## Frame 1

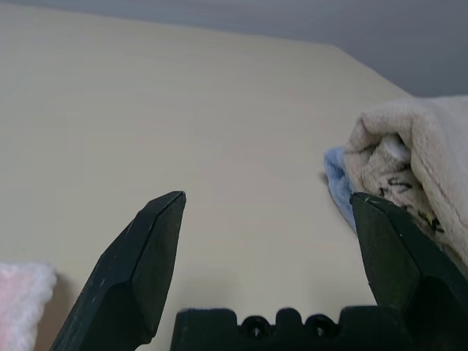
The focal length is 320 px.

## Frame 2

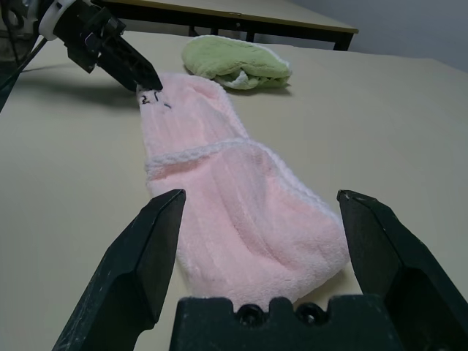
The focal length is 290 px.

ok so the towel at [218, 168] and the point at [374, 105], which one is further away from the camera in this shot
The point at [374, 105].
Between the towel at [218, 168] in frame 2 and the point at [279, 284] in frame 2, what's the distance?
4.2 in.
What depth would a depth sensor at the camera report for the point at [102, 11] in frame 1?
35.9 in.
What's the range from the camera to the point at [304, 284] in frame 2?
7.1 in.
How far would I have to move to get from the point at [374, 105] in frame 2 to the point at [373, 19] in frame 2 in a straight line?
51.7 in.
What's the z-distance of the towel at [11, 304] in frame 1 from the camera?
5.9 in.
